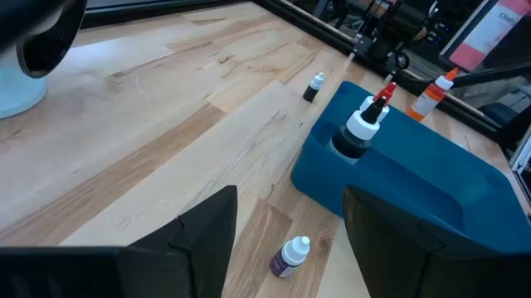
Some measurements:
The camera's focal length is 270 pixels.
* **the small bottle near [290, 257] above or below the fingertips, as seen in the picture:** Below.
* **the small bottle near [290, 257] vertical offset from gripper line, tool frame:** Down: 8.6 cm.
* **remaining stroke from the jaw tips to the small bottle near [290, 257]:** 6.4 cm.
